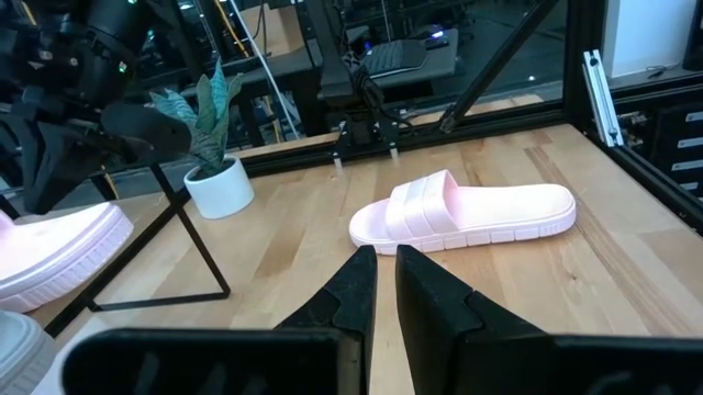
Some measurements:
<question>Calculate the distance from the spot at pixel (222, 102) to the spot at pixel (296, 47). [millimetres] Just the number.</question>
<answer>760</answer>
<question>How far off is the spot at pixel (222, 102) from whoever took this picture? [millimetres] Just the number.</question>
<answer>597</answer>
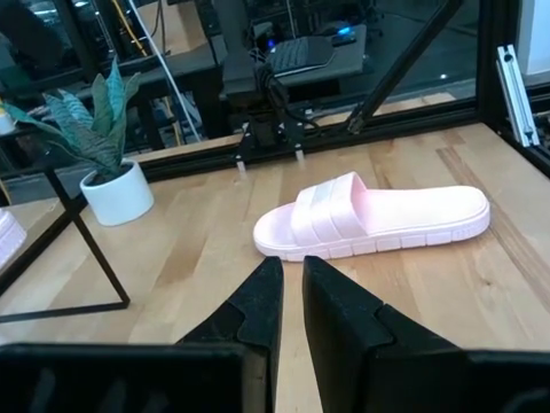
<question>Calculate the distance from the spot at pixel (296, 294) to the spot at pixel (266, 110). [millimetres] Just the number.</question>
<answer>365</answer>
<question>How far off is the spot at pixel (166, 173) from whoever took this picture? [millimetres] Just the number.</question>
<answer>749</answer>
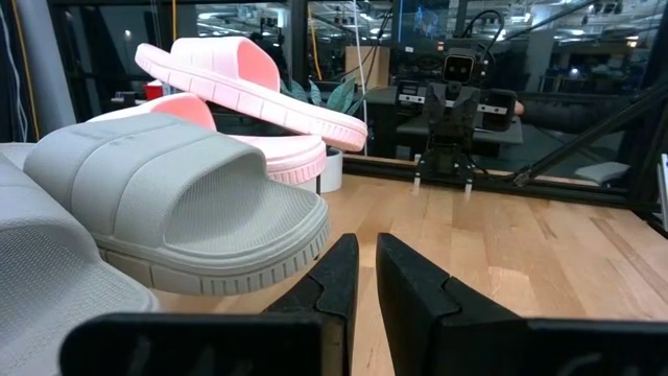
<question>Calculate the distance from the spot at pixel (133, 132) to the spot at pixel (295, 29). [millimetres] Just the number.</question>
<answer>1171</answer>
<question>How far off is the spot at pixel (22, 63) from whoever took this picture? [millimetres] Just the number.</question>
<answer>3658</answer>
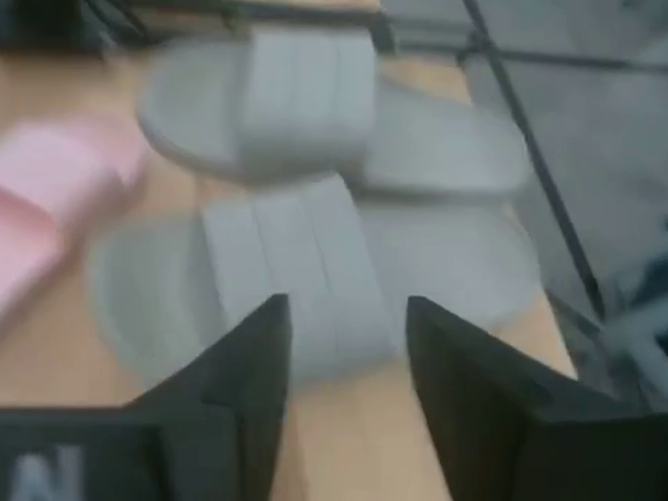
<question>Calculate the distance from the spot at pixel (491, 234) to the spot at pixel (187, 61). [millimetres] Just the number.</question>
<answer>209</answer>
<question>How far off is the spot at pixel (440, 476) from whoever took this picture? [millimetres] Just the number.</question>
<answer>244</answer>
